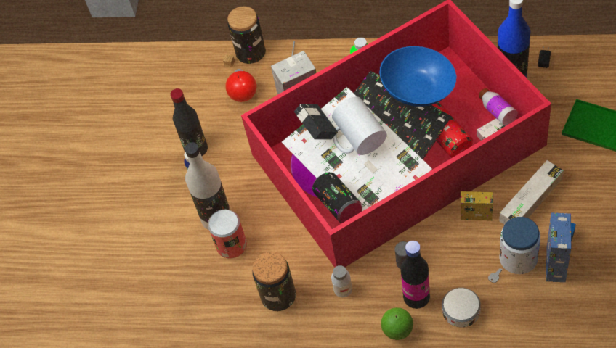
The mug at (358, 127) appears at a camera distance of 8.4 feet.
Of point (379, 93) and point (222, 30), the camera is farther from point (222, 30).
Seen from the camera, the box at (476, 206) lies at a depth of 8.4 feet.
